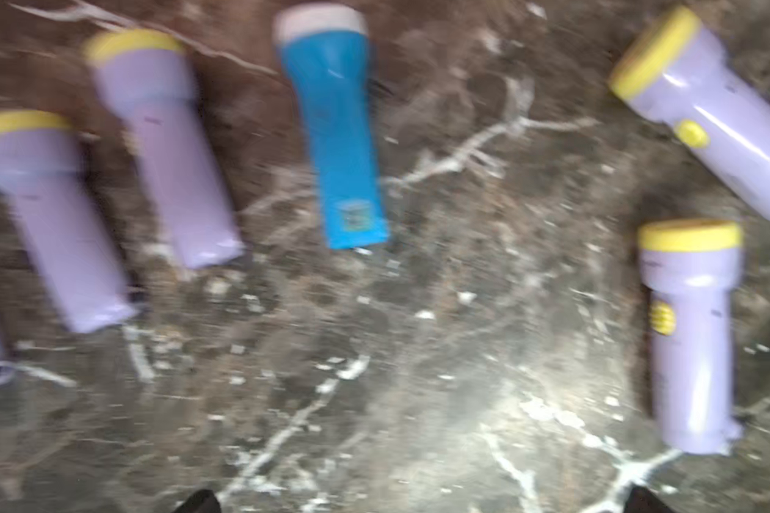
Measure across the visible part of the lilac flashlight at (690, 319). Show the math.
Physical size: about 12.4 cm
Edge pixels: (690, 219), (690, 452)
Size in the image = 452 - 219 = 233 px
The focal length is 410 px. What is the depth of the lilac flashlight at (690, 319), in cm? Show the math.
Depth = focal length * physical size / size in the image = 410 * 12.4 / 233 = 21.8 cm
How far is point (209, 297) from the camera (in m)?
0.270
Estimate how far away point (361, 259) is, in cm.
26.2
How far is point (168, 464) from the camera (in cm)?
28.4
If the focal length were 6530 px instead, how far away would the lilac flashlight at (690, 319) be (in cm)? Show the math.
Depth = focal length * physical size / size in the image = 6530 * 12.4 / 233 = 347.5 cm
